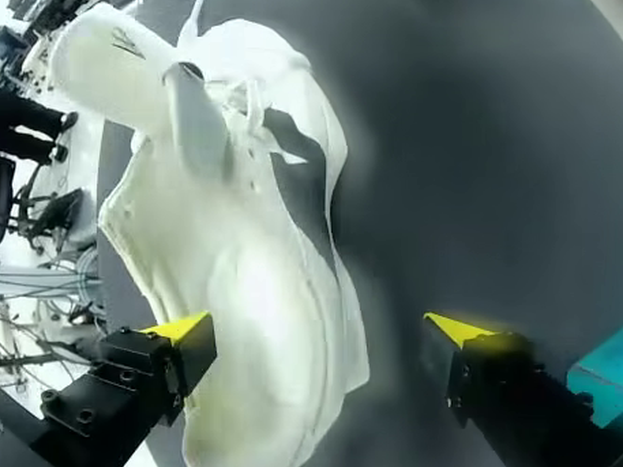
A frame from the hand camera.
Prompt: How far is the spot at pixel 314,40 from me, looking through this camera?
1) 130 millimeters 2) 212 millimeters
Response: 2

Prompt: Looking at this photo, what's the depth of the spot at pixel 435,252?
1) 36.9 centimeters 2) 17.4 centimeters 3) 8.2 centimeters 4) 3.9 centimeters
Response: 2

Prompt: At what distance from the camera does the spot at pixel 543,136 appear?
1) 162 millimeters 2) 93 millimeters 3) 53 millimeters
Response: 1

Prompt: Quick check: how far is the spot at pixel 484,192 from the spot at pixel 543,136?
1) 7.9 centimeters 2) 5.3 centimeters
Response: 1

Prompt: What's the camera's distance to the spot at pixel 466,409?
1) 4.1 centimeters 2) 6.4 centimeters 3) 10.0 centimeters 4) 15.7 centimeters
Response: 2

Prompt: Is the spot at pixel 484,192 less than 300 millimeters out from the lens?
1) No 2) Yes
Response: 2

